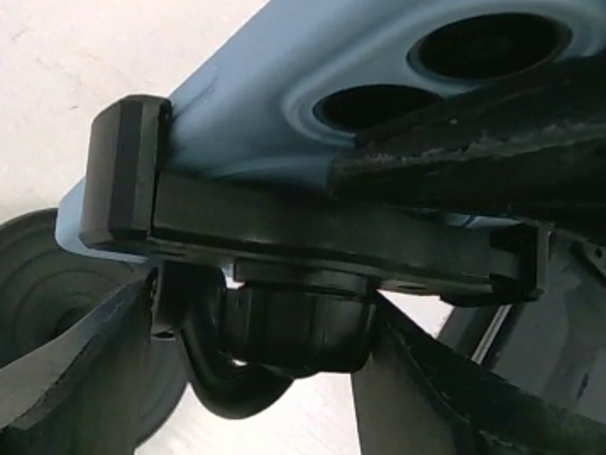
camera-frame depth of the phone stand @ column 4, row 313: 0.266 m
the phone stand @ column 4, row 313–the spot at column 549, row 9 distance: 0.256 m
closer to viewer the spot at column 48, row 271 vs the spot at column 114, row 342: the spot at column 114, row 342
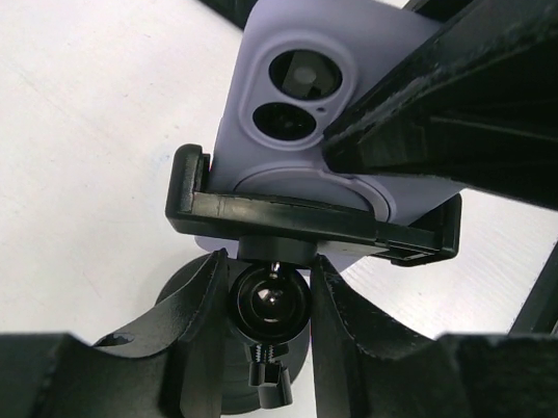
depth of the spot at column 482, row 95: 0.077 m
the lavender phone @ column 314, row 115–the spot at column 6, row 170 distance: 0.305 m
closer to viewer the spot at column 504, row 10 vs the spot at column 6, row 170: the spot at column 504, row 10
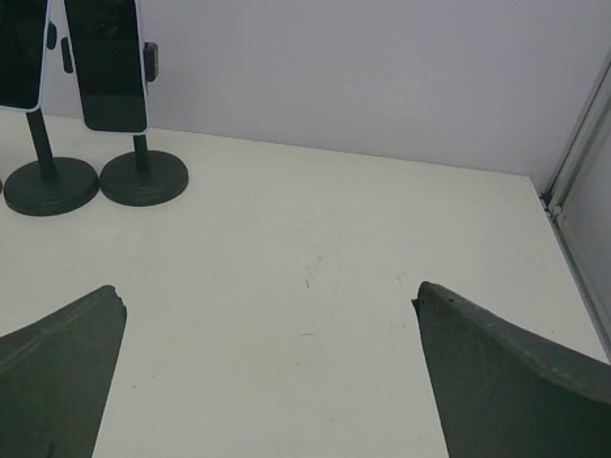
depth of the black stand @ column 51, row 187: 0.602 m
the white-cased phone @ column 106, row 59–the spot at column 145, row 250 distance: 0.202 m
